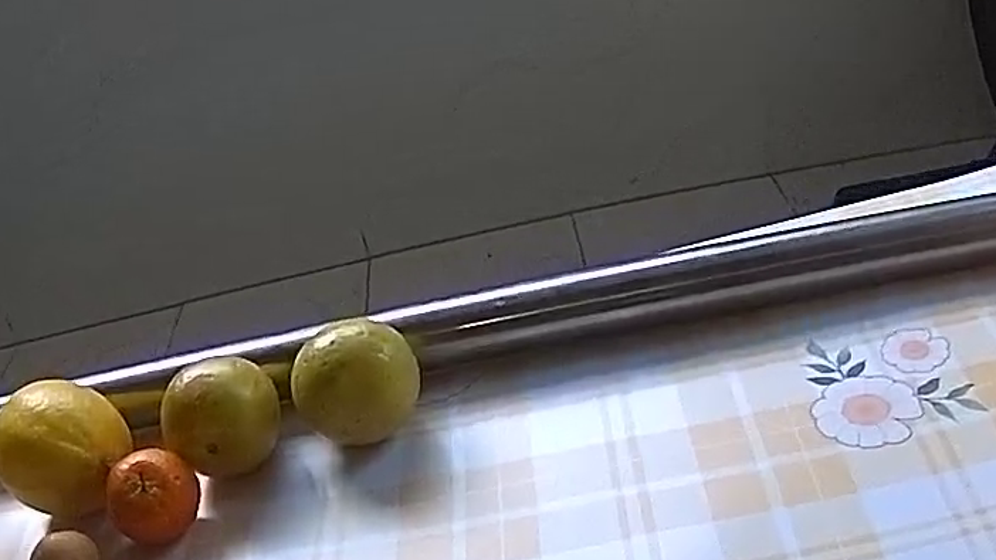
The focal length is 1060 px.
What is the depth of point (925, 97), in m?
1.278
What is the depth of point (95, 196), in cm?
148.5
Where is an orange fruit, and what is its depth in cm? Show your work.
Pixel: (148, 491)
Opposite edges: (153, 447), (153, 545)
Apparent size = 545 - 447 = 98 px
Physical size ≈ 3.6 cm
Distance = focal length * physical size / apparent size = 1060 * 3.6 / 98 = 38.9 cm
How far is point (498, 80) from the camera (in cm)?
134.3
